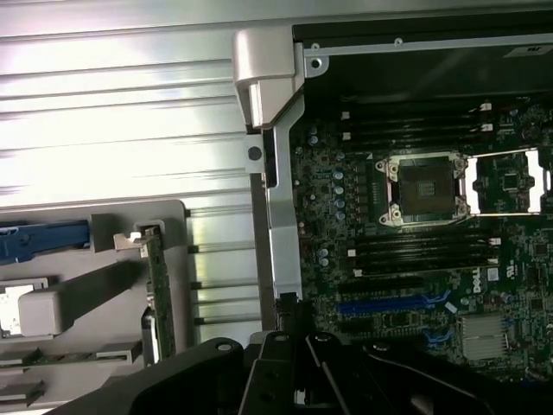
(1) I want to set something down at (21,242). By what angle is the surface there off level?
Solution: 85°
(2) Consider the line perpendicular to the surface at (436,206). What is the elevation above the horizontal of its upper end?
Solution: 88°
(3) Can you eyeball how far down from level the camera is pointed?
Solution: 89°
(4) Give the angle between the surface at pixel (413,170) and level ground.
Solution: 1°
